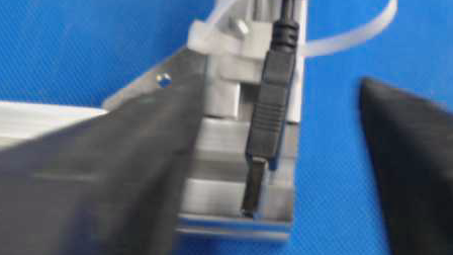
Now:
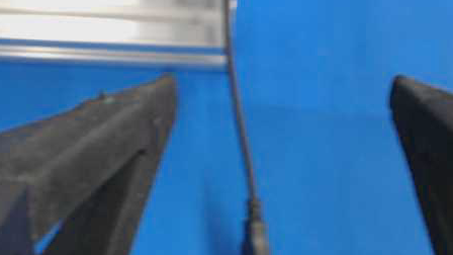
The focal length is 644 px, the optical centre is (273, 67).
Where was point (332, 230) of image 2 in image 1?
out of view
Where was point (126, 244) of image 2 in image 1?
on the gripper
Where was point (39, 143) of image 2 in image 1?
on the gripper
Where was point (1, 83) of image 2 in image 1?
out of view
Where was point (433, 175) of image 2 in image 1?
on the gripper
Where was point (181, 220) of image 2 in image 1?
out of view
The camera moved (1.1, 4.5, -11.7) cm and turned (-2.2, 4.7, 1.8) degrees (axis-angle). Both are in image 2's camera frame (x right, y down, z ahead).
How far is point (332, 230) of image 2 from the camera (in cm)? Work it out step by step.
Match in image 1: out of view, so can't triangulate
Depth by eye ~ 29.1 cm
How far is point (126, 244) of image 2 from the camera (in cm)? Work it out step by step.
Match in image 1: it moves with the camera, so can't triangulate
Depth by eye ~ 12.8 cm
